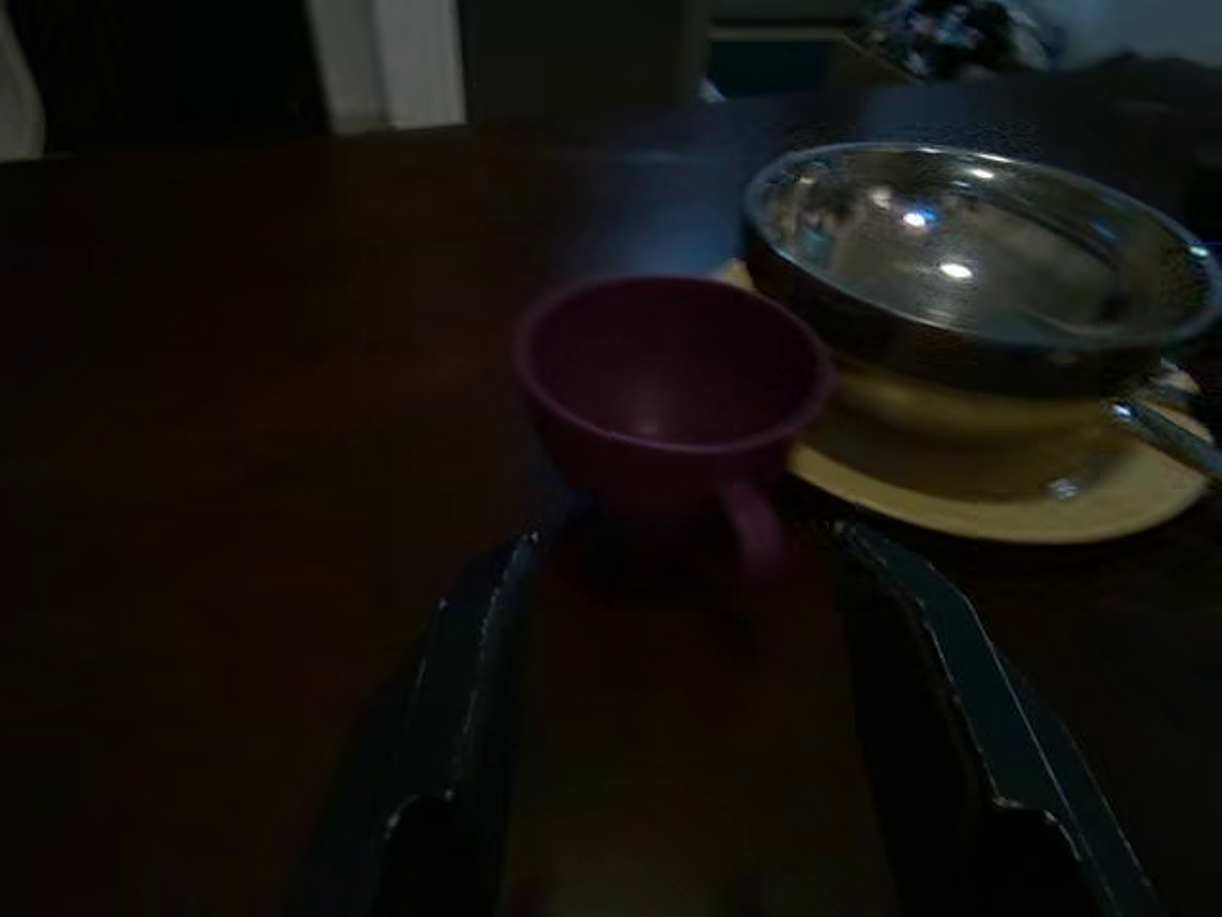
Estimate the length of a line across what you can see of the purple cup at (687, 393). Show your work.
Actual size: about 9.0 cm
Edge pixels: (524, 393), (829, 393)
Size in the image = 829 - 524 = 305 px
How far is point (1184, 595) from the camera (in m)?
0.264
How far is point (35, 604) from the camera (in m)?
0.239
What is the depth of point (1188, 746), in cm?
22.0
